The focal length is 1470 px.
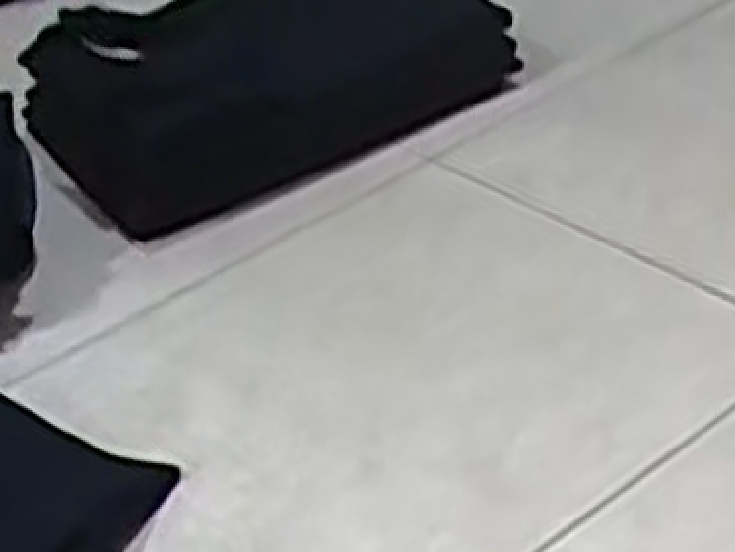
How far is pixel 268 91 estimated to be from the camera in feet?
4.017

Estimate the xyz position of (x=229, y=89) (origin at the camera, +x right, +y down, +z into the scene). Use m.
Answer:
(-0.113, -0.153, 1.225)

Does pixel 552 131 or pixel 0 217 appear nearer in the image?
pixel 0 217

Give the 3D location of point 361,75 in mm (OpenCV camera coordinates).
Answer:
(-5, -166, 1221)

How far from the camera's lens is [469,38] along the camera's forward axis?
1213 mm

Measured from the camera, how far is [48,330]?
41.12 inches

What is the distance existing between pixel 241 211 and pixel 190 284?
9.5cm

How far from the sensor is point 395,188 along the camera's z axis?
3.767 feet

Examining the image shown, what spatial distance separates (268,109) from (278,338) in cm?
29.2

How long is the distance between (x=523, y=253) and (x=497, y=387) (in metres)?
0.114

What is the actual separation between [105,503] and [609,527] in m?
0.295

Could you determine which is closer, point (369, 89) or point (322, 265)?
point (322, 265)

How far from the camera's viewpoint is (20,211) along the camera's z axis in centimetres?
106.8

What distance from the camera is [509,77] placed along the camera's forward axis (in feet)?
3.985

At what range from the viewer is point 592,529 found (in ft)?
2.583

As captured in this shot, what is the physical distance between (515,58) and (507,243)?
266mm

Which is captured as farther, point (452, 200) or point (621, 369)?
point (452, 200)

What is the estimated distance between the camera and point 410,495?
2.830 feet

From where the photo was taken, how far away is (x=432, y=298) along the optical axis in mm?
983

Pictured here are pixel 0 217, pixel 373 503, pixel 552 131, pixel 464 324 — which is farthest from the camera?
pixel 552 131

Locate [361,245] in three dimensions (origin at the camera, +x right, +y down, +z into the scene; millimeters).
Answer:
(-4, -22, 1062)

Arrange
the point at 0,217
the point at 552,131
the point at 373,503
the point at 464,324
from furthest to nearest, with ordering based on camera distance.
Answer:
the point at 552,131
the point at 0,217
the point at 464,324
the point at 373,503

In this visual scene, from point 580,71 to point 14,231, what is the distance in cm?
44.4
